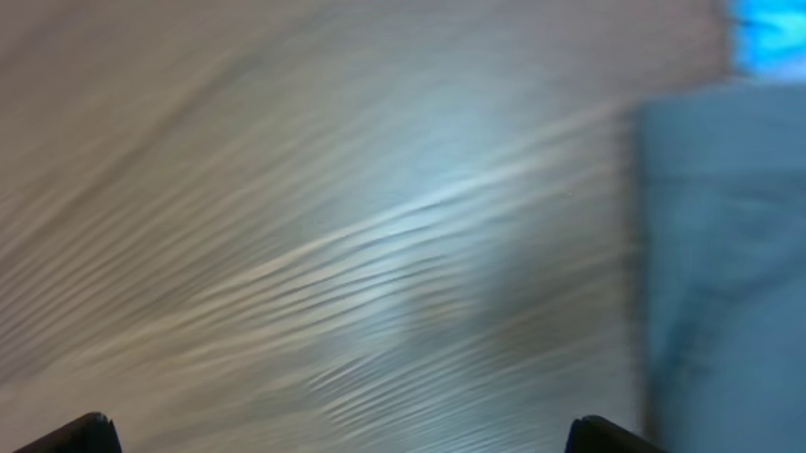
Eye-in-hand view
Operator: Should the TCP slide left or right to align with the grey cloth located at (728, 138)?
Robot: right
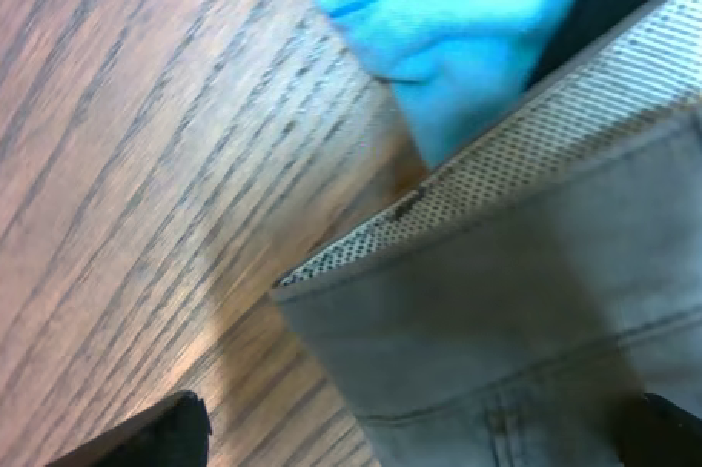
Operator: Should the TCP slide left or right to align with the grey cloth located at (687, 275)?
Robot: right
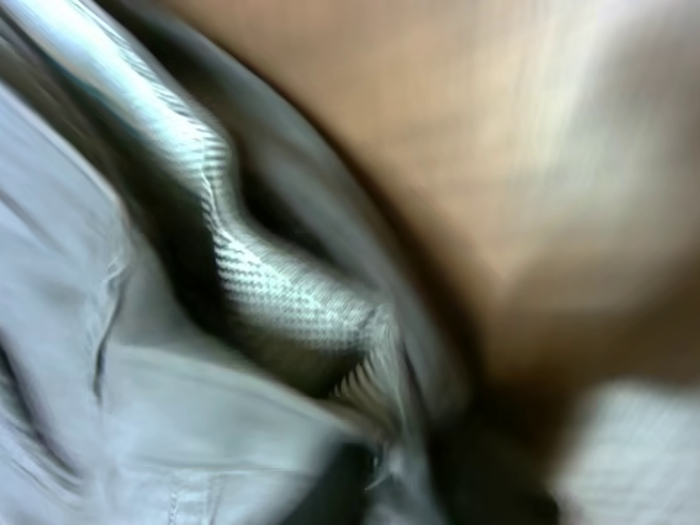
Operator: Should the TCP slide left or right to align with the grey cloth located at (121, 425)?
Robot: left
